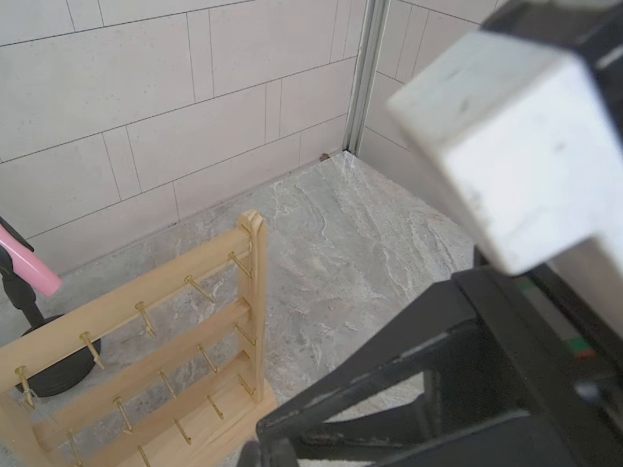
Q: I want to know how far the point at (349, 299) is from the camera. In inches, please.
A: 24.3
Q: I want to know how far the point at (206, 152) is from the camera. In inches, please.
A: 27.0
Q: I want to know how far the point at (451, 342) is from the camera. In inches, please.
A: 4.3
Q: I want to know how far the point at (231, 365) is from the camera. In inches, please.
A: 16.7
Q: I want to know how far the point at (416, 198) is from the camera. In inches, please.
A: 32.1
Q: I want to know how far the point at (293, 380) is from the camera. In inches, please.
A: 20.2
